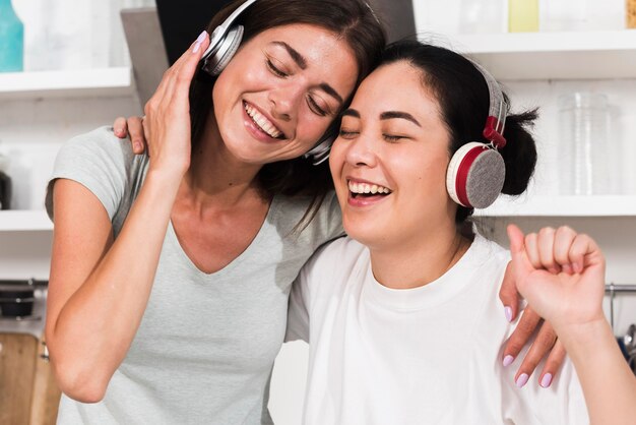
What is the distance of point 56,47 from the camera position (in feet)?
7.02

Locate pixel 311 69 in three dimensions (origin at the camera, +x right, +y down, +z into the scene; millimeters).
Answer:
(-10, -219, 1213)

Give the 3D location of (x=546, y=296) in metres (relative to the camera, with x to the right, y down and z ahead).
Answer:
(0.27, 0.10, 0.95)

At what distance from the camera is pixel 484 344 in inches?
44.0

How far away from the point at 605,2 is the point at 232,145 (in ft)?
4.08

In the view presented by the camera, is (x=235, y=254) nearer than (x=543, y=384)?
No

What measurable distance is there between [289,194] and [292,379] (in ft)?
2.69

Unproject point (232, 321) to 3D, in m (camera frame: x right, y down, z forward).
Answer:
(-0.15, 0.18, 1.33)

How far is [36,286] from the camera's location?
214 centimetres

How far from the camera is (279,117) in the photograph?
1203 millimetres

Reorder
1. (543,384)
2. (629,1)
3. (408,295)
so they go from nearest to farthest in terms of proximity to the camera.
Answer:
(543,384)
(408,295)
(629,1)

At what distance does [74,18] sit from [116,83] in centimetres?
44

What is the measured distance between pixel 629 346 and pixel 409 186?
98 cm

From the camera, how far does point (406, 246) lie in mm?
1195

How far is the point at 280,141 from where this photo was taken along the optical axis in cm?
124

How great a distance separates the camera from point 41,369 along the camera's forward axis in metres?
2.05

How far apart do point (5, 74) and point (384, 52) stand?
1.13 m

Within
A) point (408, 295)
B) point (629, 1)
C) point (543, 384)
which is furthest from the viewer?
point (629, 1)

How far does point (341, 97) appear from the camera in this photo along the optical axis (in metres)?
1.25

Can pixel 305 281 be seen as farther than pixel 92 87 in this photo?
No

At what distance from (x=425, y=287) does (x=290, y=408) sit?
99 cm

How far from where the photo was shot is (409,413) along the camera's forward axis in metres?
1.15

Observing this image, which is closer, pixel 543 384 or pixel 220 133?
pixel 543 384
